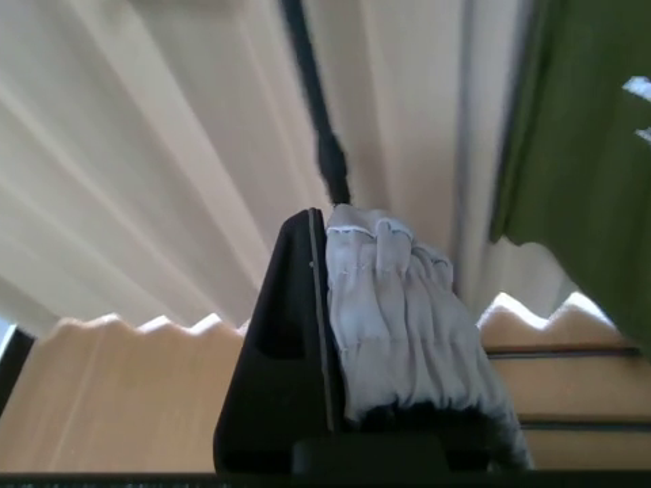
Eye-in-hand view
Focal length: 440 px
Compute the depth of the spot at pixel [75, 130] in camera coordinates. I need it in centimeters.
It's roughly 74.2cm from the lens.
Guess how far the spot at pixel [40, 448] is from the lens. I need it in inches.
About 53.4in.
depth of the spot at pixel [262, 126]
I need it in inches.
Depth: 29.0in.
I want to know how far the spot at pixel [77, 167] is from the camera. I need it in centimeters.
Looks like 82.5cm.
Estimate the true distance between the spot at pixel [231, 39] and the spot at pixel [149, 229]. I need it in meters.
That's roughly 0.553m.
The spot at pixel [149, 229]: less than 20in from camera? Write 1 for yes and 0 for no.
0
